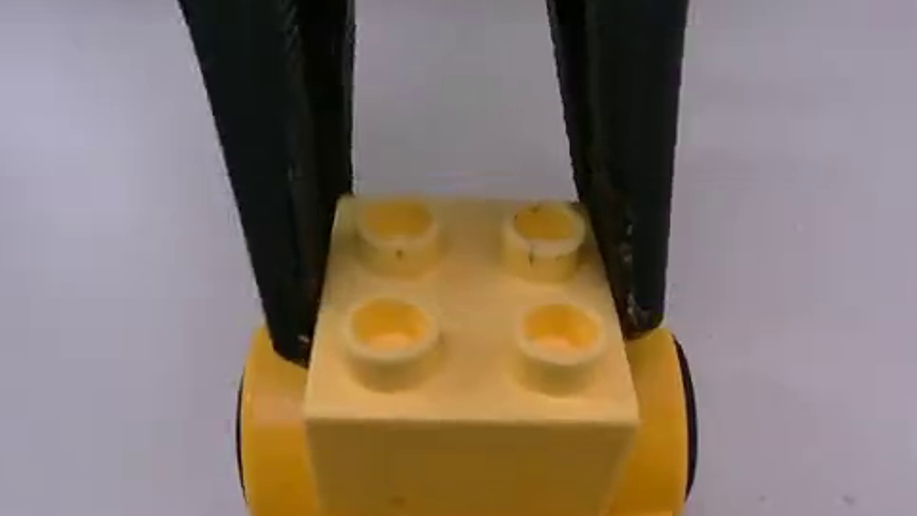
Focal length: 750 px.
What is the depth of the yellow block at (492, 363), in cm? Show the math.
Real span ≈ 3.2 cm
Edges: (311, 358), (628, 368)
Span in pixels = √((628 - 311)² + (368 - 358)²) = 317 px
Distance = focal length × real span / span in pixels = 750 × 3.2 / 317 = 7.6 cm
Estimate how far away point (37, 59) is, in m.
0.202
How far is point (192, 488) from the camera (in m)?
0.121
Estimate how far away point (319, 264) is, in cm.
8.1
